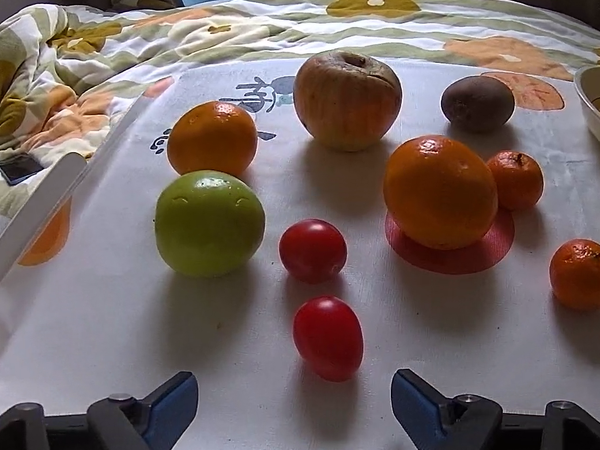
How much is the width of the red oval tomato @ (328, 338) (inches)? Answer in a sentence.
The red oval tomato @ (328, 338) is approximately 1.1 in in width.

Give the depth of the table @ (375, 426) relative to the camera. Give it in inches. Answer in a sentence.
The depth of the table @ (375, 426) is 6.6 in.

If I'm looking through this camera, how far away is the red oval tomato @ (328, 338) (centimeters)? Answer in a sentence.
Relative to the camera, the red oval tomato @ (328, 338) sits at a depth of 17.1 cm.

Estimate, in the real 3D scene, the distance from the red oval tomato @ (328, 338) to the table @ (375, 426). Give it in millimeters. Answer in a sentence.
The straight-line distance between the red oval tomato @ (328, 338) and the table @ (375, 426) is 42 mm.

